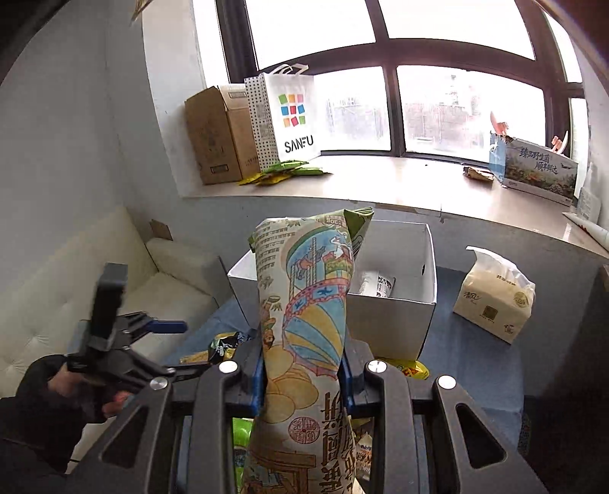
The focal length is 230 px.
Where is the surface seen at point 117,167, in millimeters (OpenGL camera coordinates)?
(-1018, 536, -929)

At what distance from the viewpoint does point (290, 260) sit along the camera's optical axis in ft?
0.32

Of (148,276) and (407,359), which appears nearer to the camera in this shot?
(407,359)

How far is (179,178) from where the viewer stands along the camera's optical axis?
2.688 feet

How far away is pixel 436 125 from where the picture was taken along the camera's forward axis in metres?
0.70

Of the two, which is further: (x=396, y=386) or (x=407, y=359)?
(x=407, y=359)

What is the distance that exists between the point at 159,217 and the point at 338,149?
38.14 inches

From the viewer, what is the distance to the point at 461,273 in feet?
1.39

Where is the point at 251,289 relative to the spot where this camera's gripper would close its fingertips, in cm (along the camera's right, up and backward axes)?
(-7.1, -0.3, -20.4)

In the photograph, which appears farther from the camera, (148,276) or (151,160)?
(148,276)

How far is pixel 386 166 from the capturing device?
70.7 centimetres

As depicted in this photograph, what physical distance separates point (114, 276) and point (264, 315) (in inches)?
7.26

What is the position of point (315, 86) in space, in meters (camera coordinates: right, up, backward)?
(0.067, 0.783, -0.820)

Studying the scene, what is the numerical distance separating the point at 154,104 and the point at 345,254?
98.3 centimetres

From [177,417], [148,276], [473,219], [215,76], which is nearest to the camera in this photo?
[177,417]

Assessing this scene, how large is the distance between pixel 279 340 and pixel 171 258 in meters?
1.11

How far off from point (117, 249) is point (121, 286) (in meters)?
1.17

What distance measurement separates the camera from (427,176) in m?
0.58

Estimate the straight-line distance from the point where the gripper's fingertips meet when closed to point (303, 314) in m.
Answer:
0.04

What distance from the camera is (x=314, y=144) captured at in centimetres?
96.2

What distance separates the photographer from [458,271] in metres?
0.43

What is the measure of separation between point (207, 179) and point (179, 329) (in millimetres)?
785

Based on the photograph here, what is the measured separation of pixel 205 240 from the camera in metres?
0.92

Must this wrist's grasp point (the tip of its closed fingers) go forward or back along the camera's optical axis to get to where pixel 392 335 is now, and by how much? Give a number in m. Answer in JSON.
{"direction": "forward", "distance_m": 0.146}

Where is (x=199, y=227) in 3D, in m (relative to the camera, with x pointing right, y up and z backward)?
(-0.408, 0.146, -0.884)

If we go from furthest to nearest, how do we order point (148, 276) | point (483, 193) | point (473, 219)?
point (148, 276)
point (483, 193)
point (473, 219)

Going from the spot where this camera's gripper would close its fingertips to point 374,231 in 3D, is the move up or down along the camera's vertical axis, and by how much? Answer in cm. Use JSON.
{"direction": "up", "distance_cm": 9.6}
